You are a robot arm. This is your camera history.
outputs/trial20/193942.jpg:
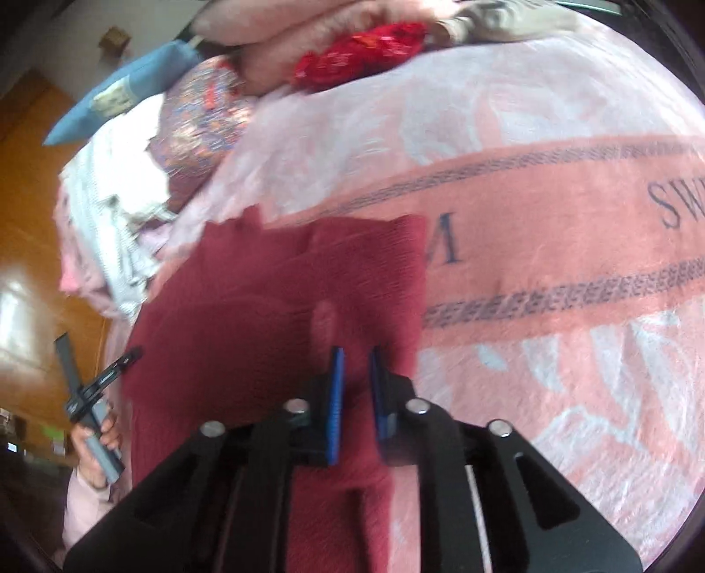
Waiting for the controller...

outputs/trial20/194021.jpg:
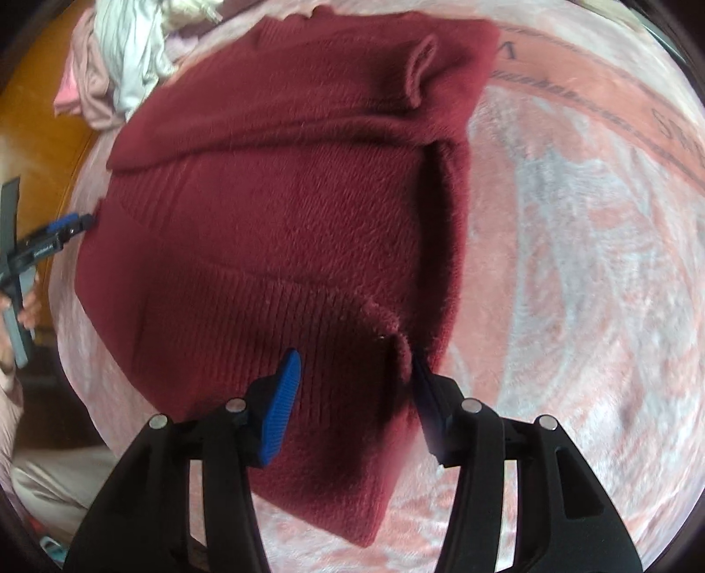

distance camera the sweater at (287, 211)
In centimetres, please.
16.4

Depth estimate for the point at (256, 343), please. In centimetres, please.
14.9

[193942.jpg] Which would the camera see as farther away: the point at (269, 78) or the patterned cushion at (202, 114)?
point at (269, 78)

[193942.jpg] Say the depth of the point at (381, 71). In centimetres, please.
31.9

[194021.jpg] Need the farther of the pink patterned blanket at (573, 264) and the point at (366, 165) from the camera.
point at (366, 165)

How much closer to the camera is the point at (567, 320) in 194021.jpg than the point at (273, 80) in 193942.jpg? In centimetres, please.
40.7

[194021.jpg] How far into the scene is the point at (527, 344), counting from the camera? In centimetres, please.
11.7

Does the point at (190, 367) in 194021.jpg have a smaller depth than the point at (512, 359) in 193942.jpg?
nope

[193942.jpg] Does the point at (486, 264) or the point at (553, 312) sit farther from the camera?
point at (486, 264)

